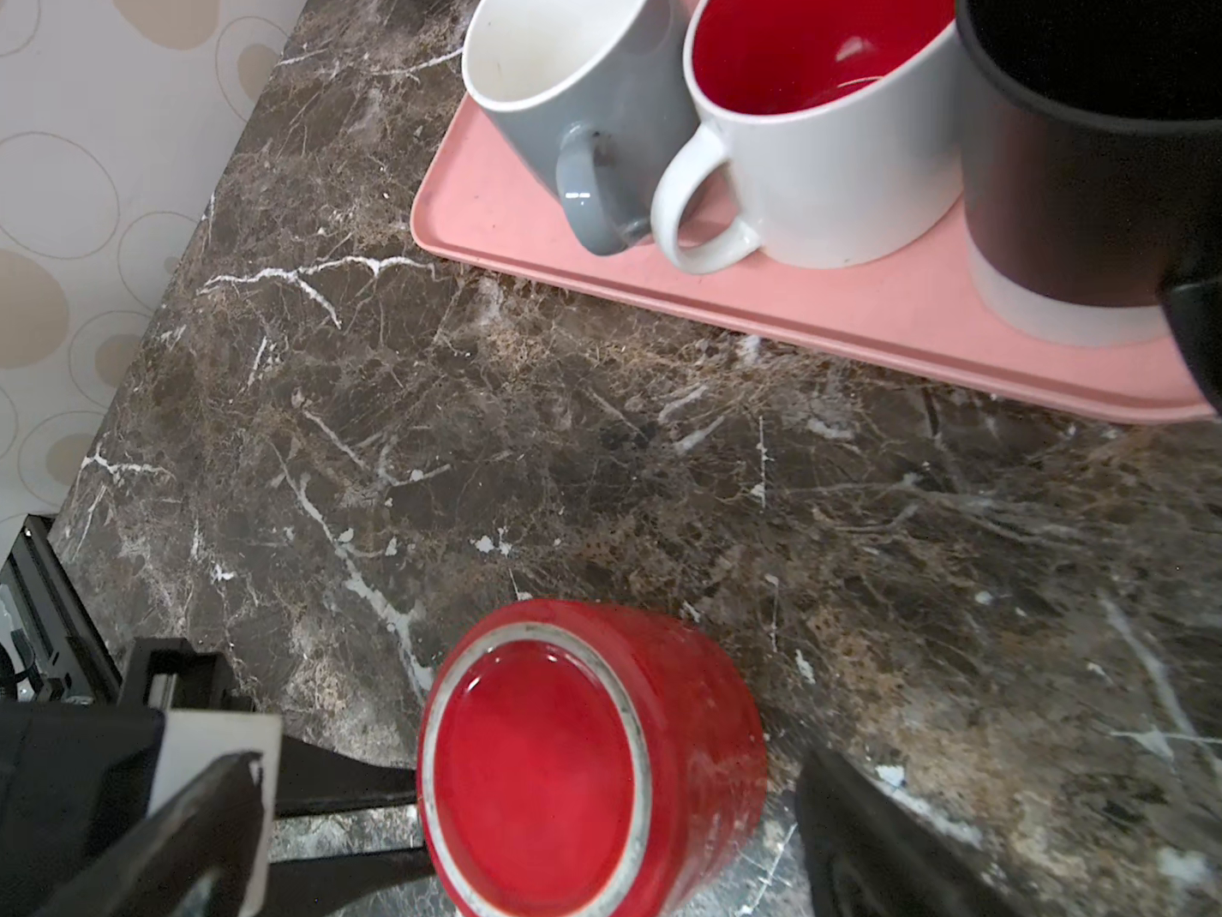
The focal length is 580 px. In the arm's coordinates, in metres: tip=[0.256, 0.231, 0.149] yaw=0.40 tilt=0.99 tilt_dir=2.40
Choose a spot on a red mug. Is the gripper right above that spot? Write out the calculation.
Red mug: pixel (592, 752)
Where the gripper would land: (639, 757)
Gap right in the image ≈ -0.013 m
Gap up in the image ≈ 0.001 m
Image right, in the arm's axes = (cos(yaw), sin(yaw)) = (cos(0.40), sin(0.40)) = (0.921, 0.389)
Image up, in the arm's axes = (-sin(yaw), cos(yaw)) = (-0.389, 0.921)
Move = gap right × image right + gap up × image up = -0.013 × (0.921, 0.389) + 0.001 × (-0.389, 0.921) = (-0.012, -0.004) m
Target = tip + move = (0.256, 0.231) + (-0.012, -0.004) = (0.244, 0.227) m
Distance to move = √((-0.012)² + (-0.004)²) = 0.013 m
Lined up (within 0.02 m)? 0.013 < 0.02, so yes
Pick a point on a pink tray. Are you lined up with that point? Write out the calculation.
Pink tray: pixel (895, 314)
Where the gripper would land: (639, 757)
Gap right in the image ≈ 0.081 m
Gap up in the image ≈ 0.134 m
Image right, in the arm's axes = (cos(yaw), sin(yaw)) = (cos(0.40), sin(0.40)) = (0.921, 0.389)
Image up, in the arm's axes = (-sin(yaw), cos(yaw)) = (-0.389, 0.921)
Move = gap right × image right + gap up × image up = 0.081 × (0.921, 0.389) + 0.134 × (-0.389, 0.921) = (0.022, 0.155) m
Target = tip + move = (0.256, 0.231) + (0.022, 0.155) = (0.278, 0.386) m
Distance to move = √(0.022² + 0.155²) = 0.157 m
Lined up (within 0.02 m)? 0.157 ≥ 0.02, so no
